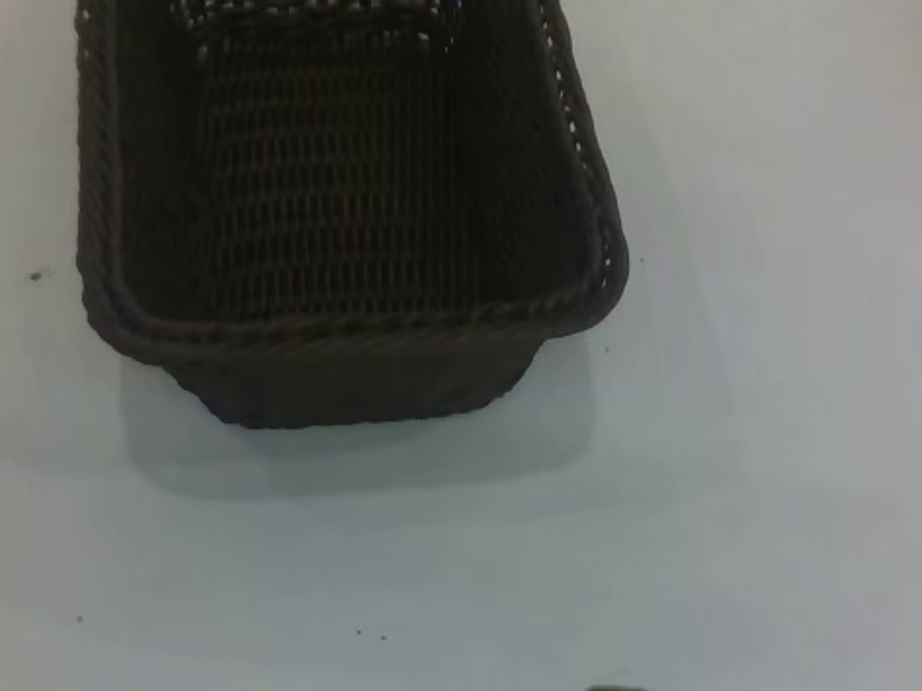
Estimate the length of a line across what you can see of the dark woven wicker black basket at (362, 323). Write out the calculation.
Real size ≈ 19.7 cm
Edge pixels: (79, 214), (620, 214)
Size in pixels = 620 − 79 = 541 px
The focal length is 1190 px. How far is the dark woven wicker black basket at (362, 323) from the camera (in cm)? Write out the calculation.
Distance = focal length × real size ÷ size in pixels = 1190 × 19.7 ÷ 541 = 43.3 cm
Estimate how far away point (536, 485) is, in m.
0.508
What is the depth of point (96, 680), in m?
0.453
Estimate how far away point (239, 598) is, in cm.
47.3
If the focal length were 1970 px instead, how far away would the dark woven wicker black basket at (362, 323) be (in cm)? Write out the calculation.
Distance = focal length × real size ÷ size in pixels = 1970 × 19.7 ÷ 541 = 71.7 cm
